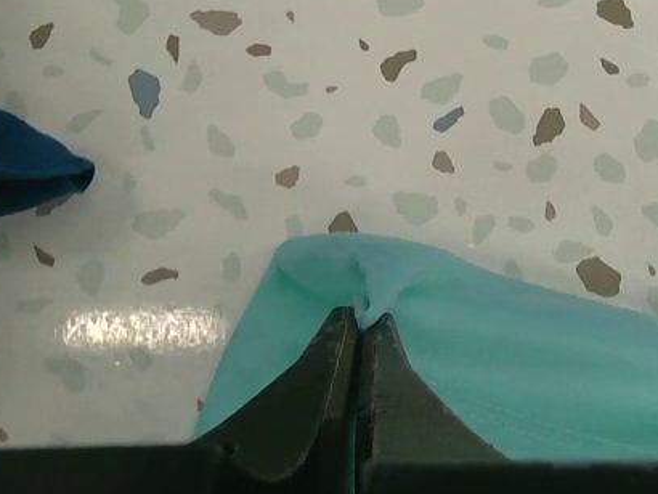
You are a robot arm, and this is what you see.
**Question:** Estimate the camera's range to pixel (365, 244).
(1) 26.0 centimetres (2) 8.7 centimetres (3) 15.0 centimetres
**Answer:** (1) 26.0 centimetres

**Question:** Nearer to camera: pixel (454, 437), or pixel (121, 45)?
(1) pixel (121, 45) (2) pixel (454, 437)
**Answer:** (2) pixel (454, 437)

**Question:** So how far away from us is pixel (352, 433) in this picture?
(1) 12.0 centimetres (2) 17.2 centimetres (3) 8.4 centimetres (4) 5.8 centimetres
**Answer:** (3) 8.4 centimetres

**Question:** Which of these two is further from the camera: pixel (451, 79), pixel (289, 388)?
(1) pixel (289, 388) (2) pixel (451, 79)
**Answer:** (2) pixel (451, 79)

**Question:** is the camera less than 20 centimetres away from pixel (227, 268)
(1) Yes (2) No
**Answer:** (2) No

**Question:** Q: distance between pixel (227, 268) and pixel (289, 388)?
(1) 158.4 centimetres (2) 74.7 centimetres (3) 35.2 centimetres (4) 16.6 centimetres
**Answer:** (4) 16.6 centimetres

